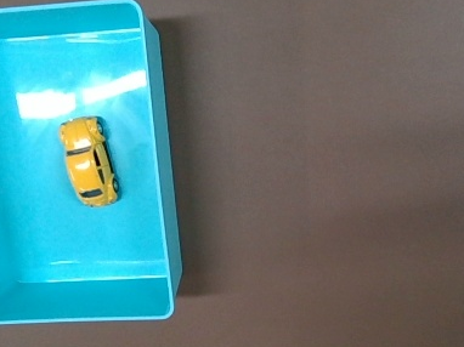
width across the car at x=89, y=165 = 1.9 in
the car at x=89, y=165 range from camera = 20.8 in
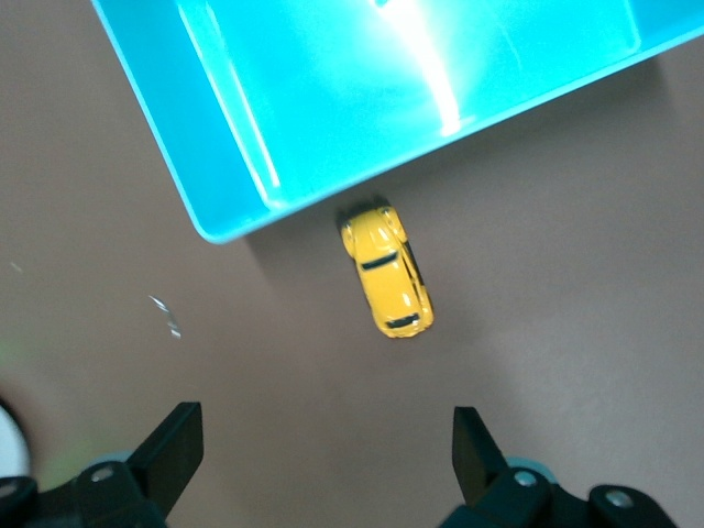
width across the yellow-orange beetle car at x=372, y=233 = 1.7 in
the yellow-orange beetle car at x=372, y=233 range from camera = 12.7 in
